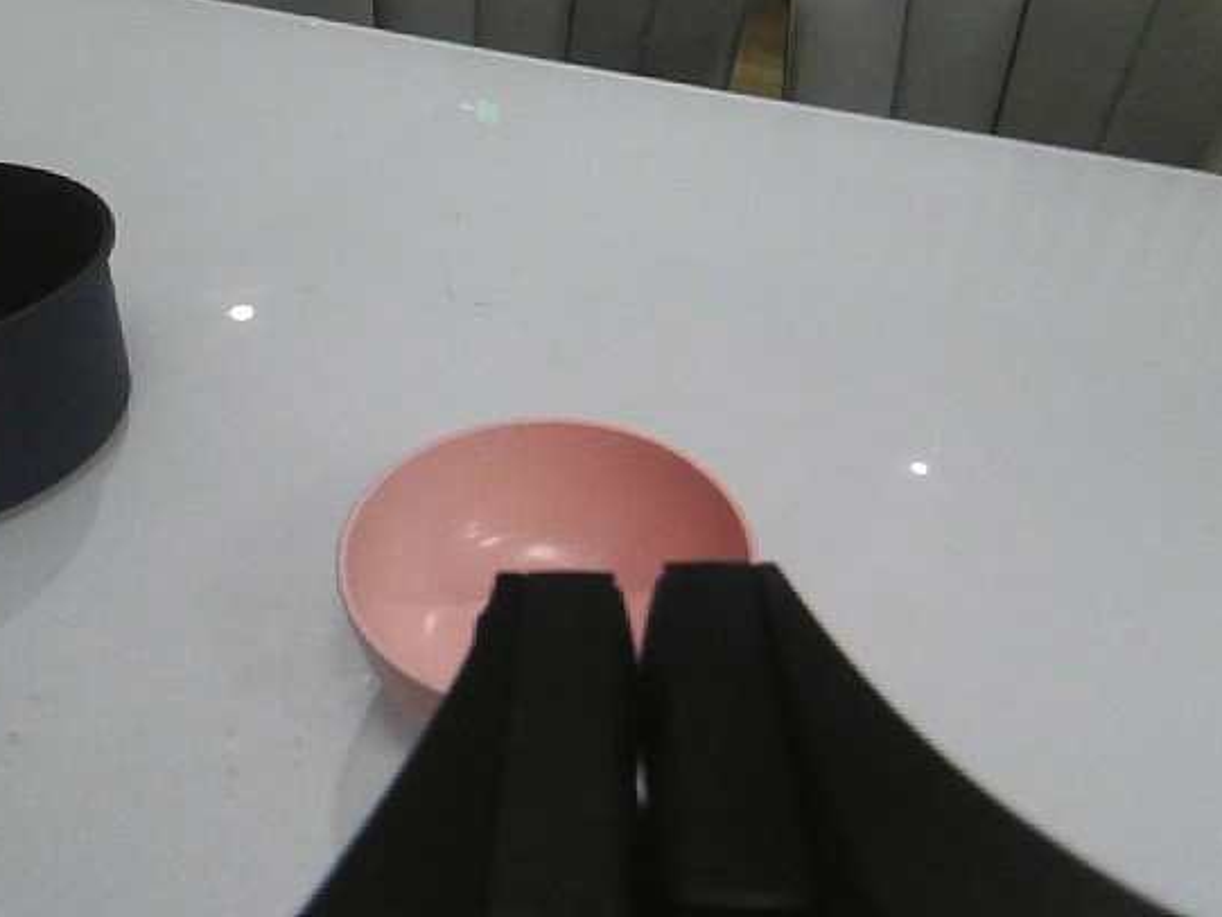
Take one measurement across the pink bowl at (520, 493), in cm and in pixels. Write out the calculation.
Real size ≈ 13.5 cm
Edges: (344, 601), (716, 483)
Size in pixels = √((716 − 344)² + (601 − 483)²) = 390 px
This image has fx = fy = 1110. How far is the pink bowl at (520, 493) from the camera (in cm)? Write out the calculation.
Distance = focal length × real size ÷ size in pixels = 1110 × 13.5 ÷ 390 = 38.4 cm
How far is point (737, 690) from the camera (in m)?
0.096
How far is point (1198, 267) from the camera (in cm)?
70.1
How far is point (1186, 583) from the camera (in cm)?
45.4
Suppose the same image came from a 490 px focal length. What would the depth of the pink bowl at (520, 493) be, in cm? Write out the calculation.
Distance = focal length × real size ÷ size in pixels = 490 × 13.5 ÷ 390 = 17.0 cm
